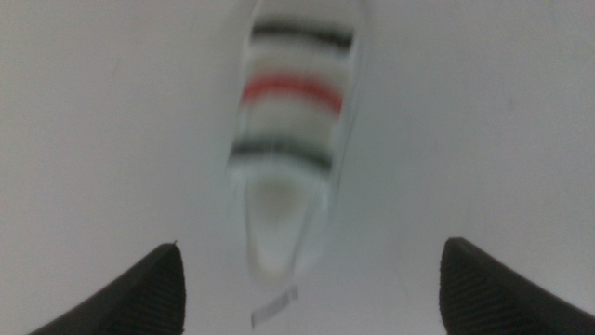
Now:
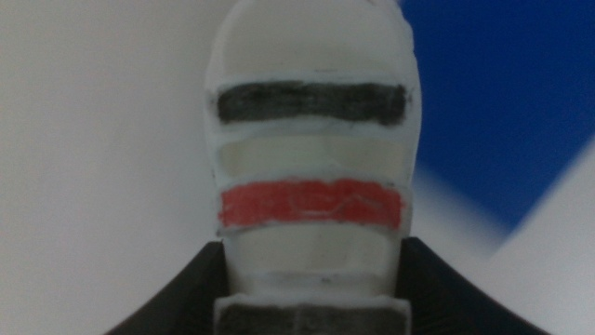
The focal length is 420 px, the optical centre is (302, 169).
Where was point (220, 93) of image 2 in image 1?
moved
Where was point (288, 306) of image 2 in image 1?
moved
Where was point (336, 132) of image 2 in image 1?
moved
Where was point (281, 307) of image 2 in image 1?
moved
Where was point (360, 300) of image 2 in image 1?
moved
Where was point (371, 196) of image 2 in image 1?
moved
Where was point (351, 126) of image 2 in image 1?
moved
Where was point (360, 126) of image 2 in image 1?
moved
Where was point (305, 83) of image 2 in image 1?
moved
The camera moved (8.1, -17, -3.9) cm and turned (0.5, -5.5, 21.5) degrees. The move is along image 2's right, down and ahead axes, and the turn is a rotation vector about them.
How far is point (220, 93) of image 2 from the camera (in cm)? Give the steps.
Same point in image 1: it moved, so can't triangulate
Depth ≈ 9.2 cm
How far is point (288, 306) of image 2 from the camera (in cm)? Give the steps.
Same point in image 1: it moved, so can't triangulate
Depth ≈ 8.7 cm
